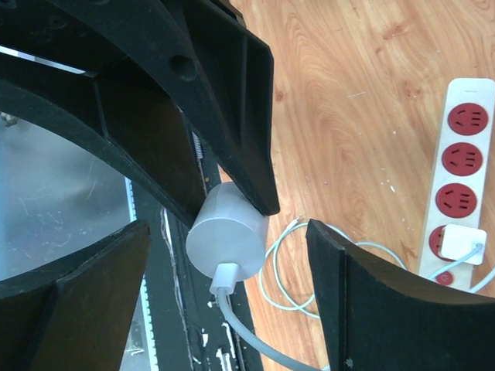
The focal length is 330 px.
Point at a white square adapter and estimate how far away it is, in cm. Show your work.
Location: (459, 243)
Edge pixels: (460, 258), (466, 226)
Size in the image = sqrt((466 - 460)^2 + (258 - 226)^2) = 33 px
Actual size: about 2.9 cm
Depth = focal length * actual size / size in the image = 330 * 2.9 / 33 = 29.0 cm
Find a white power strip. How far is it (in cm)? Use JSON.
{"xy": [461, 154], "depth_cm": 34.7}
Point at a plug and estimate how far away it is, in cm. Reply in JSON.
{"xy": [227, 238], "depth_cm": 14.0}
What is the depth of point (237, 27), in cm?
14.3
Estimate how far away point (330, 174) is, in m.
0.425
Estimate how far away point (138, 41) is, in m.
0.098
